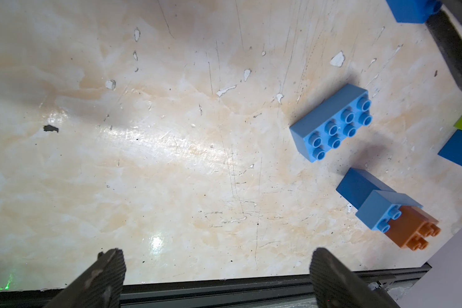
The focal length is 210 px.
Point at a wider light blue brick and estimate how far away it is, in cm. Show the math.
Location: (334, 121)
Edges: (320, 104), (345, 138)
Apparent size = √((345 − 320)² + (138 − 104)²) = 42 px
Real size ≈ 3.6 cm
Depth = focal length × real size ÷ apparent size = 210 × 3.6 ÷ 42 = 18.0 cm
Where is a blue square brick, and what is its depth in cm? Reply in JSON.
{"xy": [411, 3], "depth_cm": 14.6}
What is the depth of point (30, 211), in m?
0.14
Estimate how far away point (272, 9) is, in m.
0.13
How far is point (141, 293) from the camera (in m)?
0.22
